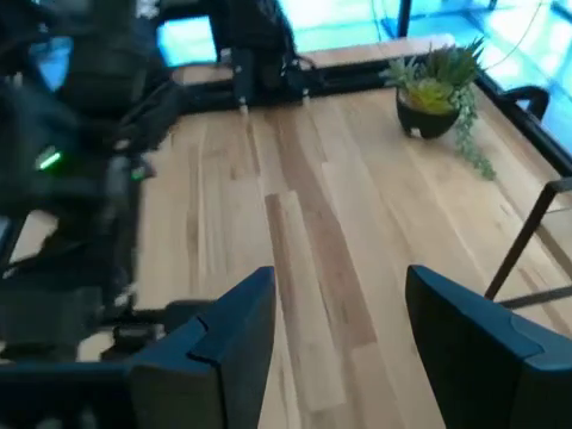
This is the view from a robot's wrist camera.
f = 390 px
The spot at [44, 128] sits 21.4 cm from the camera.
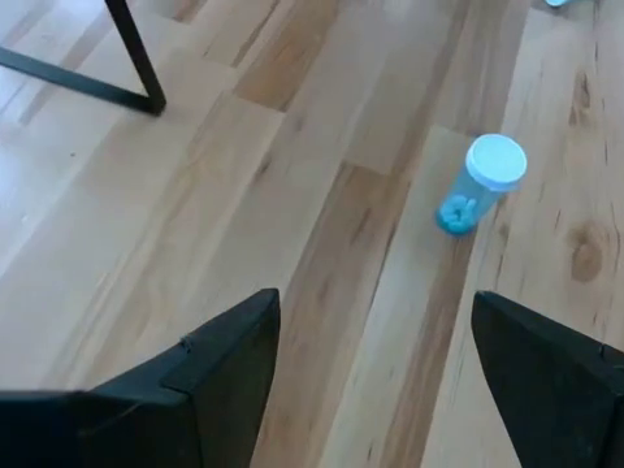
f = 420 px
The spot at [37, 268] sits 21.7 cm from the camera.
